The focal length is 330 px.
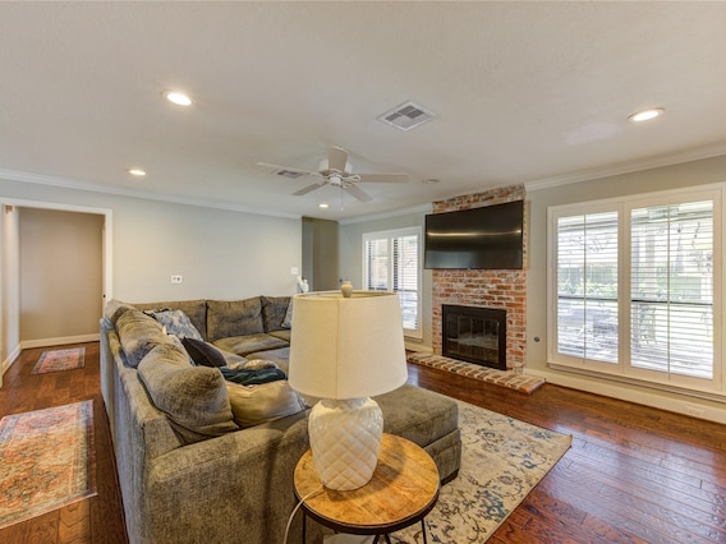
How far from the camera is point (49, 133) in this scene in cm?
259

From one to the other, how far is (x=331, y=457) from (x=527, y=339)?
3.71 m

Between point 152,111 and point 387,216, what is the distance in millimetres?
4139

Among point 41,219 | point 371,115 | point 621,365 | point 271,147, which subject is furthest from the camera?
point 41,219

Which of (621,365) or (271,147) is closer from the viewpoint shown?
(271,147)

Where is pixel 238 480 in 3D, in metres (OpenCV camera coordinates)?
(-0.46, 0.77, 1.23)

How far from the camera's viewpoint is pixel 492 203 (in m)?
4.39

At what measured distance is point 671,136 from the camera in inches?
103

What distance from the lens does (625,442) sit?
2.60 meters

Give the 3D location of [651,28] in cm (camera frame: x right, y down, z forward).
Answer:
(127, -108, 147)

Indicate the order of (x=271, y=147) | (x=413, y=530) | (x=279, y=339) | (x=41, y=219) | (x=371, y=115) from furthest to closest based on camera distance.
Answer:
(x=41, y=219) > (x=279, y=339) > (x=271, y=147) > (x=371, y=115) > (x=413, y=530)

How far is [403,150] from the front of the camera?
9.49 ft

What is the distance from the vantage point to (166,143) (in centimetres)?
277

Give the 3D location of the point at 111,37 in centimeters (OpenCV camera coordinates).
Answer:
(-115, -108, 152)

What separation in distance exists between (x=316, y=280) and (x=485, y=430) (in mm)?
4549

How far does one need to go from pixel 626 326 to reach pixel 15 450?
5325mm

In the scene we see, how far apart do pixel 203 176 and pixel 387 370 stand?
139 inches

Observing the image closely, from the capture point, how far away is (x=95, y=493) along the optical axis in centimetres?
198

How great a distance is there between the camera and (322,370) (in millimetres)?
1040

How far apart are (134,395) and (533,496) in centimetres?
223

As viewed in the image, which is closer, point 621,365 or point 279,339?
point 621,365

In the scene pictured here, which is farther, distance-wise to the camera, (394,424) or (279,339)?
(279,339)

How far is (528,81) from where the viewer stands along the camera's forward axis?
187 centimetres
